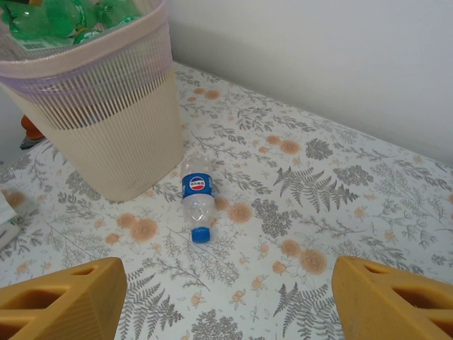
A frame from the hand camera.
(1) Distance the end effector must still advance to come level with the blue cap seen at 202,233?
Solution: About 291 mm.
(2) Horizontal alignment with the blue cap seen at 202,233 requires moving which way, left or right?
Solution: Left.
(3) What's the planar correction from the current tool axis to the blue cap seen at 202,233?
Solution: 41 mm to the left / 221 mm down.
